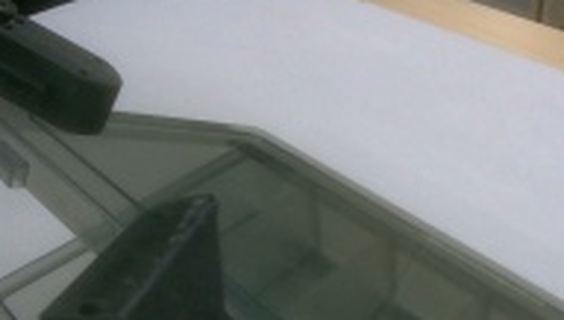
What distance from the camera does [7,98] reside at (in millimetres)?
224

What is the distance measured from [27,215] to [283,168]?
0.15 metres

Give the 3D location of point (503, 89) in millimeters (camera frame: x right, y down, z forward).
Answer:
(150, -48, 418)

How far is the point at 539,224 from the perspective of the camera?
310 millimetres

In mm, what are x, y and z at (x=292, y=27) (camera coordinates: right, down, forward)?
(10, -105, 519)

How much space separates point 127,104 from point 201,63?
0.07 m

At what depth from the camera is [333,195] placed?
28.4 cm

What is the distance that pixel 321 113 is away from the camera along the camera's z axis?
417mm

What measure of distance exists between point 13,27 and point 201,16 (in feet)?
1.11

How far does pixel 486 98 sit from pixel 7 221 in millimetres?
293

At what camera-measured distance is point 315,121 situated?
0.41 meters

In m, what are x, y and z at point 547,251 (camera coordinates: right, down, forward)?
(0.130, 0.044, 0.296)

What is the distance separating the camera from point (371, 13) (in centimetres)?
53.0

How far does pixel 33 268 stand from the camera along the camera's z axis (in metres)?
0.27

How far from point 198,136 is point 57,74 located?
89 mm

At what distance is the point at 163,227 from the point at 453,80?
0.38m

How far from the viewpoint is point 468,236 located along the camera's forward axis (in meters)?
0.31

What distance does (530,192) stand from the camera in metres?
0.33

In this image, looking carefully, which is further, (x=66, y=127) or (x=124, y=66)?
(x=124, y=66)
